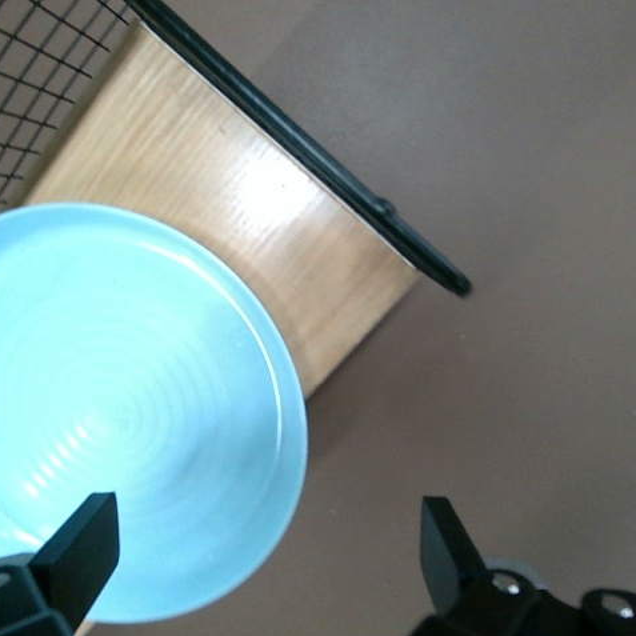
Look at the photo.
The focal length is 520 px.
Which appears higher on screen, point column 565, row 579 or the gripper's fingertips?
the gripper's fingertips

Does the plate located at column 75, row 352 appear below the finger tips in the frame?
no

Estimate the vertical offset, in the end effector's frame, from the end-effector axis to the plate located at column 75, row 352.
38mm up

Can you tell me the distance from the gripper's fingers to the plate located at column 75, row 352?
roughly 122mm

